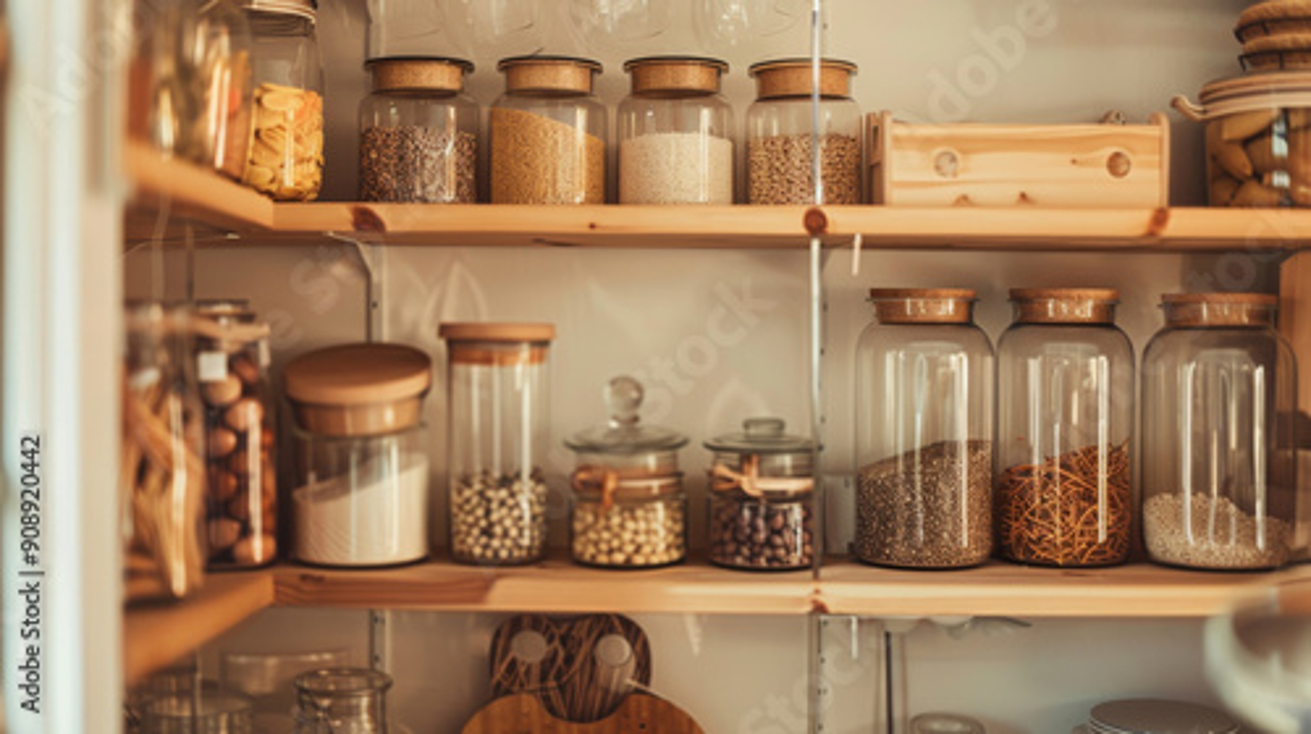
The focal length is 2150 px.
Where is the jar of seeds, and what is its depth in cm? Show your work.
Pixel: (924, 431)
Edges: (924, 289), (924, 567)
Apparent size = 567 - 289 = 278 px
Actual size: about 23.6 cm
Distance = focal length * actual size / apparent size = 2150 * 23.6 / 278 = 182.5 cm
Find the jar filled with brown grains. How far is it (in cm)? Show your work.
Pixel: (1063, 431)
Edges: (1063, 289), (1065, 564)
Apparent size = sqrt((1065 - 1063)^2 + (564 - 289)^2) = 275 px
Actual size: about 23.3 cm
Distance = focal length * actual size / apparent size = 2150 * 23.3 / 275 = 182.2 cm
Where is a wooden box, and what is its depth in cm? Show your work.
Pixel: (1018, 163)
Edges: (869, 163), (1168, 166)
Apparent size = sqrt((1168 - 869)^2 + (166 - 163)^2) = 299 px
Actual size: about 24.7 cm
Distance = focal length * actual size / apparent size = 2150 * 24.7 / 299 = 177.6 cm
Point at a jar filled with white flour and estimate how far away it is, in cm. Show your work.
Pixel: (360, 454)
Edges: (360, 344), (360, 564)
Apparent size = 564 - 344 = 220 px
Actual size: about 18.2 cm
Distance = focal length * actual size / apparent size = 2150 * 18.2 / 220 = 177.9 cm
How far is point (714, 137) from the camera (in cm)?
181.0
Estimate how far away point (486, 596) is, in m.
1.739
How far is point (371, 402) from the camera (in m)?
1.753
